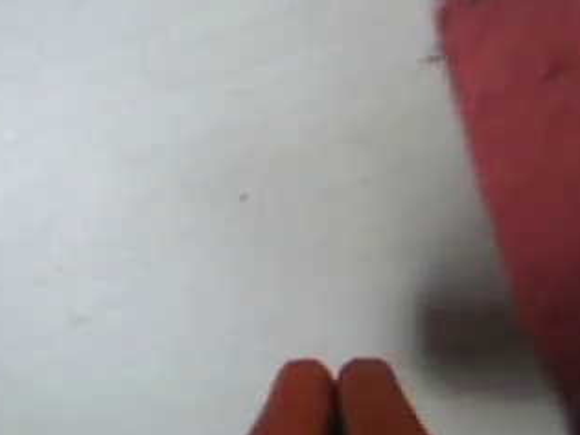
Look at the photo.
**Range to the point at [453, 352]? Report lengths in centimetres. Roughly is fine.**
14

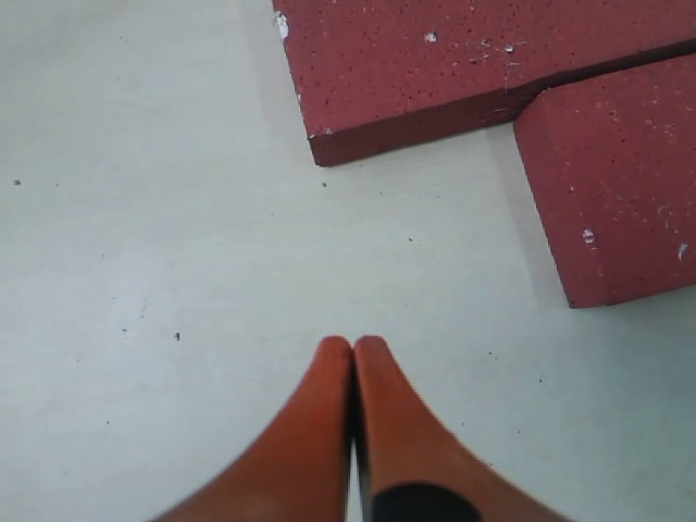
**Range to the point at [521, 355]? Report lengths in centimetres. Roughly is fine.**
31

